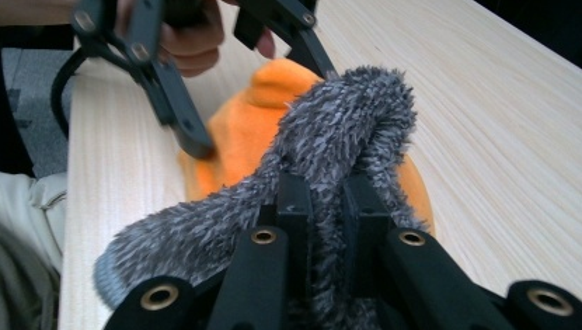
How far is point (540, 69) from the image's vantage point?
39.7 cm

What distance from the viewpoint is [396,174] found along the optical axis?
0.098 m

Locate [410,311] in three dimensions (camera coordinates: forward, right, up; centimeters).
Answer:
(5.4, 2.1, -2.6)

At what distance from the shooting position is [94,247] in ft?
0.640

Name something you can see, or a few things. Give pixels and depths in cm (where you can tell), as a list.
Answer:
- orange plush (236, 129)
- grey sock (342, 129): 8.8 cm

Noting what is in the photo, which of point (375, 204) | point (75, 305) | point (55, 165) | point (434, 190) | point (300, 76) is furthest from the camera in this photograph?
point (55, 165)

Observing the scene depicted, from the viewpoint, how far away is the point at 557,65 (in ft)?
1.337

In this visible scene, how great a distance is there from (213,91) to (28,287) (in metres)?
0.229

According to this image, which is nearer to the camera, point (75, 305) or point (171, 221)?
point (171, 221)

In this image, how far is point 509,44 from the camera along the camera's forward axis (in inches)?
17.01

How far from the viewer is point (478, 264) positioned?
8.52 inches

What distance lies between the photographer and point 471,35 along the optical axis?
0.437 metres

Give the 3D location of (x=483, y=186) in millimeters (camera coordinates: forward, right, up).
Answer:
(263, 166, -18)

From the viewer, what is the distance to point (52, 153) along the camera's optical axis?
1.049 metres

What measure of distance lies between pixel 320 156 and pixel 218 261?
0.138ft

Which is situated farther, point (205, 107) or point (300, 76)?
point (205, 107)

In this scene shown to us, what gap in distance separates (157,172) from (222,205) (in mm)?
169
